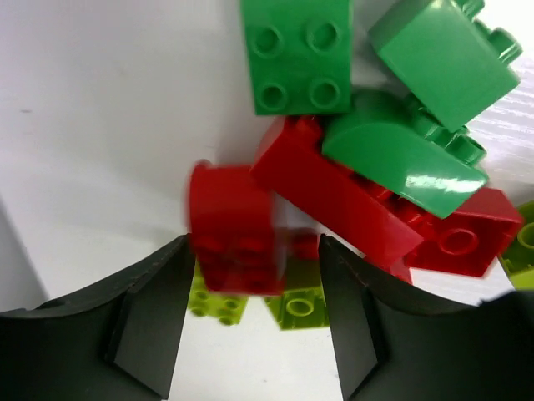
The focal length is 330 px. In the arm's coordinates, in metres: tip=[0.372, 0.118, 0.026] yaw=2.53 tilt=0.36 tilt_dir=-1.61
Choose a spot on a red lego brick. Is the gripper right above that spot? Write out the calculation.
Red lego brick: pixel (485, 225)
Going straight down, the gripper lands at: (255, 241)
Gap right in the image ≈ 0.087 m
Gap up in the image ≈ 0.026 m
Image right, in the arm's axes = (cos(yaw), sin(yaw)) = (cos(2.53), sin(2.53)) = (-0.819, 0.574)
Image up, in the arm's axes = (-sin(yaw), cos(yaw)) = (-0.574, -0.819)
Move = gap right · image right + gap up · image up = 0.087 · (-0.819, 0.574) + 0.026 · (-0.574, -0.819) = (-0.086, 0.029) m
Goal = tip + move = (0.372, 0.118) + (-0.086, 0.029) = (0.286, 0.147) m
Distance to move = √((-0.086)² + 0.029²) = 0.091 m
Lined up (within 0.02 m)? 0.091 ≥ 0.02, so no
